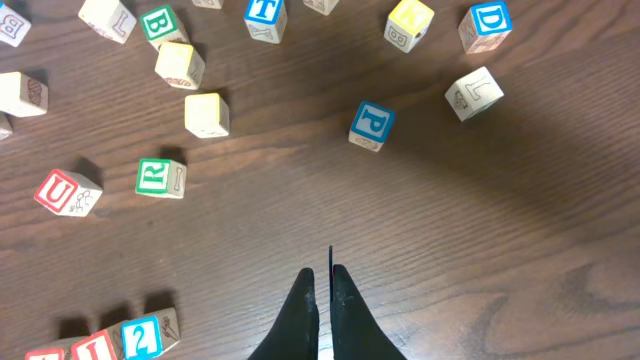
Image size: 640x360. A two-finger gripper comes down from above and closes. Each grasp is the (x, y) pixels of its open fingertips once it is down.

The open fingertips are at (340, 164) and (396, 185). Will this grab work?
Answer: No

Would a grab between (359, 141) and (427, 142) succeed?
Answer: No

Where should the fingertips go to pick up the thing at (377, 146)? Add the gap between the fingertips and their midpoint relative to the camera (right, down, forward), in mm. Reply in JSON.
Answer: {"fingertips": [[343, 119], [396, 142]], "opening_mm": 52, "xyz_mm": [47, -43, 292]}

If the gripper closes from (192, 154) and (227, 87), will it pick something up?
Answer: Yes

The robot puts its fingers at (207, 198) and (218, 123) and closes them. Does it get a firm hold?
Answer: No

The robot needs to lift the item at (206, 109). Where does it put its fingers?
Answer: [[190, 153], [232, 89]]

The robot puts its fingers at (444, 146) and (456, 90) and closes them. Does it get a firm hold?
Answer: No

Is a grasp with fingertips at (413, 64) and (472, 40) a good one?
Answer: No

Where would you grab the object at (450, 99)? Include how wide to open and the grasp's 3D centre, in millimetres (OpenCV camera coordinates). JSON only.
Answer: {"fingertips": [[453, 68], [480, 135]], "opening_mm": 68, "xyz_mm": [136, -70, 293]}

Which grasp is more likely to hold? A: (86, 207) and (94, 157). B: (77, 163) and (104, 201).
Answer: B

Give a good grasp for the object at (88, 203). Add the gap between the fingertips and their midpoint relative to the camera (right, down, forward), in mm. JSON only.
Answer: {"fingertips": [[68, 228], [84, 162]], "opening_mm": 62, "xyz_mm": [-220, 15, 294]}

